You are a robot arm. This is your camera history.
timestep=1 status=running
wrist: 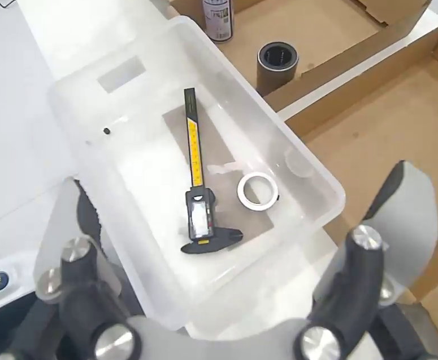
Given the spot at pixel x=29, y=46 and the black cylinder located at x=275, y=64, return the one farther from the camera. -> The spot at pixel x=29, y=46.
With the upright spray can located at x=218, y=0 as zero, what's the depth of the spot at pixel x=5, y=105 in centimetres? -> 101.1 centimeters.
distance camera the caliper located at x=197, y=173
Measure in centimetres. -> 34.8 centimeters.
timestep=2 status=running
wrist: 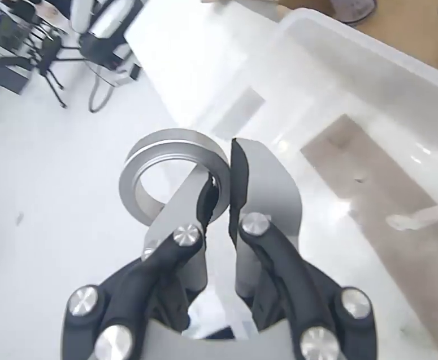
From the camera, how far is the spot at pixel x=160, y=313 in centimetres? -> 7.7 centimeters.
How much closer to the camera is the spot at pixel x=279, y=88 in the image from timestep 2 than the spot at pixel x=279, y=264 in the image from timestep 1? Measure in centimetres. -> 4.8 centimeters.
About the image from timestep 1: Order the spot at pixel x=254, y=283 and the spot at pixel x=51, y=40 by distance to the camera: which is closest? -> The spot at pixel x=254, y=283.
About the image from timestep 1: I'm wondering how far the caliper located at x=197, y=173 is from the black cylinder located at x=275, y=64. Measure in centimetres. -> 17.8 centimeters.
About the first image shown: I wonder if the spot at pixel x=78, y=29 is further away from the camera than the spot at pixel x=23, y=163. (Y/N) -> N.
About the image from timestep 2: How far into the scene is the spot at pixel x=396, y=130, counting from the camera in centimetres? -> 23.4 centimeters.
